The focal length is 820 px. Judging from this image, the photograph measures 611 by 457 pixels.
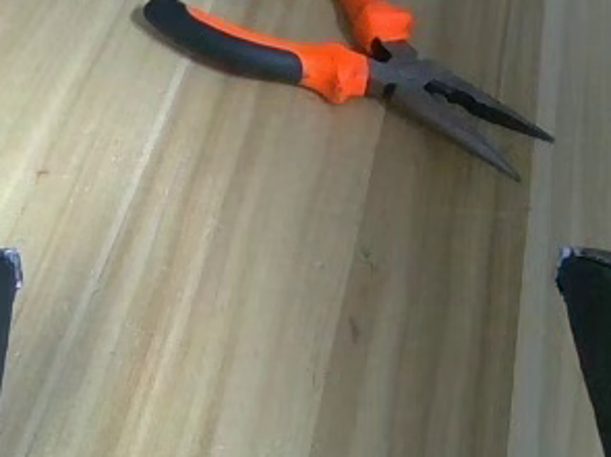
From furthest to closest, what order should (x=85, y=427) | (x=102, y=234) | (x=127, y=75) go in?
1. (x=127, y=75)
2. (x=102, y=234)
3. (x=85, y=427)

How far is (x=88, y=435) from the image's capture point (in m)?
0.240

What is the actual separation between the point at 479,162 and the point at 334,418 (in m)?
0.117

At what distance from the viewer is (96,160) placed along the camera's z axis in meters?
0.291

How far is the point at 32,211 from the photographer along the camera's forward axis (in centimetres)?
27.5

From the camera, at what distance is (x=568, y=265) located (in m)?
0.110

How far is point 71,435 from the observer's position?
0.239 meters

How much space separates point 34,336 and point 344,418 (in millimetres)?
100

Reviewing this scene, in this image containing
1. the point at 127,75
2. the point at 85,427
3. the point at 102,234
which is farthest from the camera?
the point at 127,75

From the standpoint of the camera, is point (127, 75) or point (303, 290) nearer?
point (303, 290)

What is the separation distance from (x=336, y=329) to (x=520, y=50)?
15.4 centimetres

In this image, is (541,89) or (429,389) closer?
(429,389)

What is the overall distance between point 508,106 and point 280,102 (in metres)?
0.090

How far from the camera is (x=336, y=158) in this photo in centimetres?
30.6

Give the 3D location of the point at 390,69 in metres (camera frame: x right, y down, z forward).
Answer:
(0.032, -0.062, 0.319)

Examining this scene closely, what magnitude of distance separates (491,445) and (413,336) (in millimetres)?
41

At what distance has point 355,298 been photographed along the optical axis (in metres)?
0.278

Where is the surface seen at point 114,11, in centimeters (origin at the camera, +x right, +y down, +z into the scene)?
(-7.8, -9.0, 33.0)

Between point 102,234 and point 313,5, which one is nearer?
point 102,234

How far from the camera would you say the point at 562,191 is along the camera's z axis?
0.313 meters

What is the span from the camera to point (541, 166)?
31.7 centimetres

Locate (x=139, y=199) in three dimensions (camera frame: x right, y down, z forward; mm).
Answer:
(-58, -10, 285)

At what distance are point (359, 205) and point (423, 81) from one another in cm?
5.9
